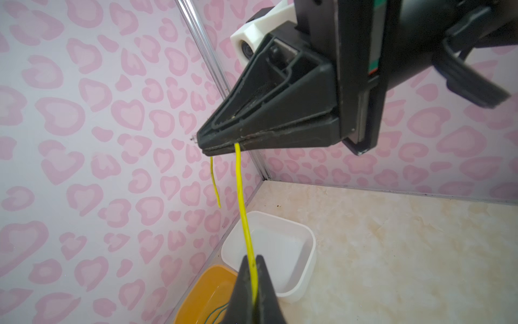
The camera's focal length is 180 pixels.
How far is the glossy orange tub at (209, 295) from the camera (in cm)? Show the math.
True size ≈ 8.1 cm
Edges: (192, 289), (218, 307)
Apparent size = √((218 − 192)² + (307 − 289)²) = 32 px
Depth = focal length × true size / apparent size = 180 × 8.1 / 32 = 45.6 cm
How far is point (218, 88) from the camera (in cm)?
64.4
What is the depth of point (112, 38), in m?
0.43
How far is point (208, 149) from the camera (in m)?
0.11
